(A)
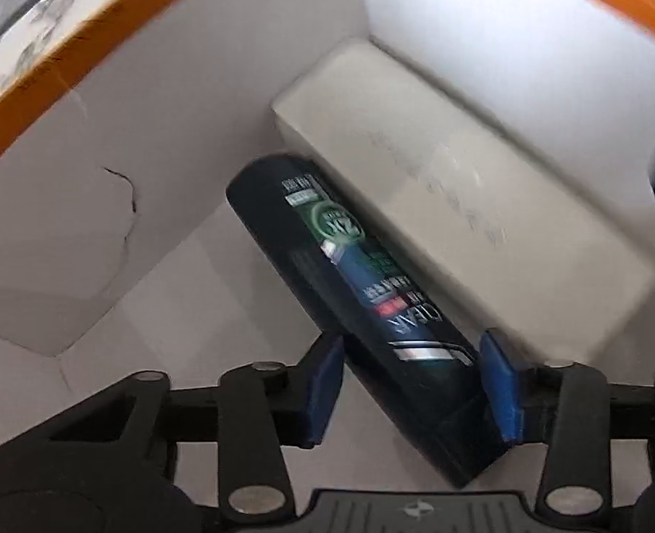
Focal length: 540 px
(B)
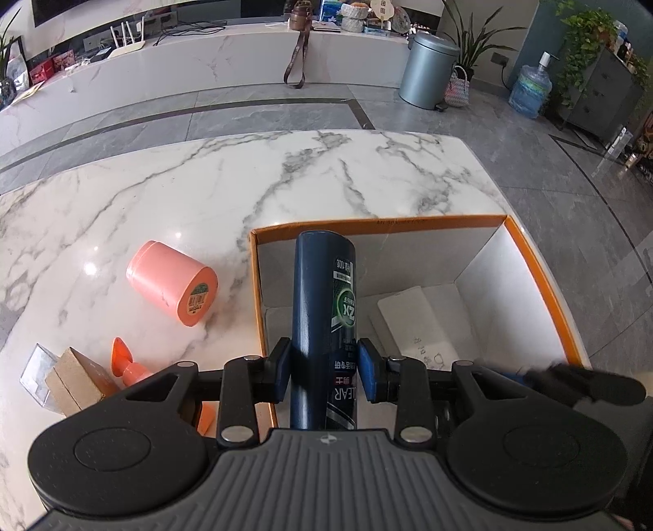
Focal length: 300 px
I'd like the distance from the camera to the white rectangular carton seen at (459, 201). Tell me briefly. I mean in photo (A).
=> 193 millimeters or so.
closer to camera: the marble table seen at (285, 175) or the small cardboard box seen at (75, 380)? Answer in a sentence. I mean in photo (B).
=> The small cardboard box is closest.
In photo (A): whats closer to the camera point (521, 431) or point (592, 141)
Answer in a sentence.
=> The nearer one is point (521, 431).
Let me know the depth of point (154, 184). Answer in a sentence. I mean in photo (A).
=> The depth is 216 millimeters.
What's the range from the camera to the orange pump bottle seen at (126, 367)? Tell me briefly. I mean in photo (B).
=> Approximately 212 millimeters.
